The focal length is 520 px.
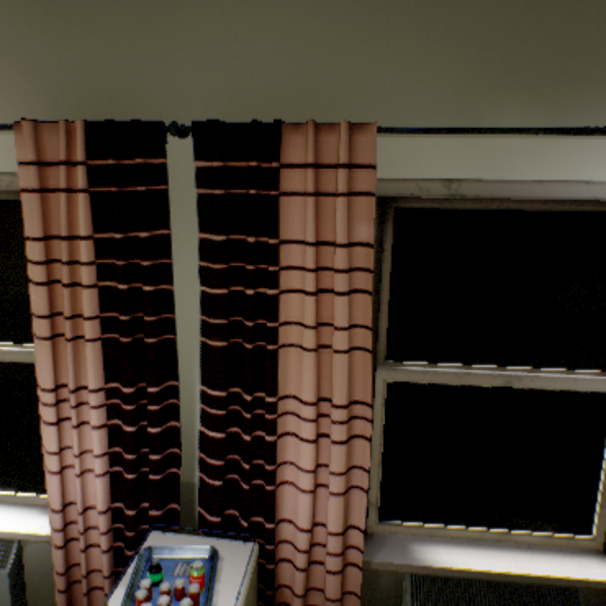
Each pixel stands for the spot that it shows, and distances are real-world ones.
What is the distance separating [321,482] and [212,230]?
1189mm

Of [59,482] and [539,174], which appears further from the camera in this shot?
[59,482]

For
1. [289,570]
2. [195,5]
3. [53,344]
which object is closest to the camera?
[195,5]

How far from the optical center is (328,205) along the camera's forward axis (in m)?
2.07

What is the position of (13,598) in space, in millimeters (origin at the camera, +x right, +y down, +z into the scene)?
(-1459, 1485, 2595)

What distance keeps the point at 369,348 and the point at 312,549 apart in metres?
0.97

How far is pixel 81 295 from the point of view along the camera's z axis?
219cm

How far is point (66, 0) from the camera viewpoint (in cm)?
208

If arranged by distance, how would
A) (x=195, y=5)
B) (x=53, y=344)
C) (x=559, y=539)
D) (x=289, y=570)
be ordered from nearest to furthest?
(x=195, y=5), (x=53, y=344), (x=289, y=570), (x=559, y=539)

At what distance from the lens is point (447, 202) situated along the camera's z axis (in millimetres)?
2328

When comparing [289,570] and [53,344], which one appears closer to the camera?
[53,344]

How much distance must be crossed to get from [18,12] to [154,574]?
2.33m

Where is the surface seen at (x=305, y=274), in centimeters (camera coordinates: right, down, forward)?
(0, -12, 210)

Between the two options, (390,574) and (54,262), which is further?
(390,574)

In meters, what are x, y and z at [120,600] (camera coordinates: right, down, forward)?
(-0.69, 1.11, 1.95)

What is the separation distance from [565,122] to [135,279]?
1.84 metres

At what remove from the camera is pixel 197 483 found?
2513 mm

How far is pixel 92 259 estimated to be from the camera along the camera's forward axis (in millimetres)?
2131

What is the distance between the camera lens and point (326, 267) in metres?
2.13

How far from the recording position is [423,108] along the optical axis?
2.10 meters

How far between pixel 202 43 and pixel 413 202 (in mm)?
1108

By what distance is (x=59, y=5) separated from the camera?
2.09 m

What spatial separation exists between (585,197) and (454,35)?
2.68 ft
